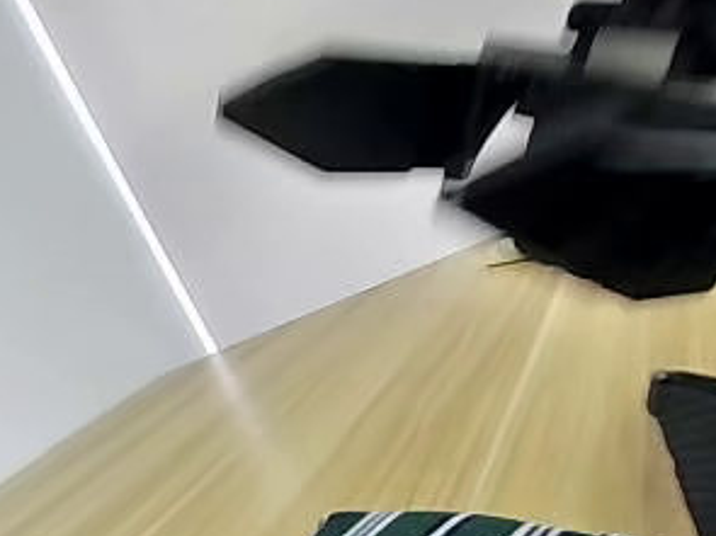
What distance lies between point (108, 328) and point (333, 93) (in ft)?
2.56

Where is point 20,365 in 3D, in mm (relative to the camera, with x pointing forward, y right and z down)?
(789, -381, 110)

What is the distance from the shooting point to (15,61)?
910mm

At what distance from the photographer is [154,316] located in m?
0.97

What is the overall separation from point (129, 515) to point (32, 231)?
0.49 m

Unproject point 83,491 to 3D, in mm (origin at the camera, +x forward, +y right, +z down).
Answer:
(595, -234, 191)

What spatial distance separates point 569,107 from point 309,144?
0.218ft

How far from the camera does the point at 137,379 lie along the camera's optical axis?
0.91m

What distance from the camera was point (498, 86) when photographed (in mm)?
211

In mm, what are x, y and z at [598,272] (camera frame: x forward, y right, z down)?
(176, 54, 1)

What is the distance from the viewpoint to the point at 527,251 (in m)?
0.17

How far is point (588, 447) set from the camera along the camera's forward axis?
351 millimetres

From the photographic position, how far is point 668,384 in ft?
0.32

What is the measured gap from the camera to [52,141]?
92.0cm

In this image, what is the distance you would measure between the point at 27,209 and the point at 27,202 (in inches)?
0.40

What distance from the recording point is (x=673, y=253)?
17.7 centimetres
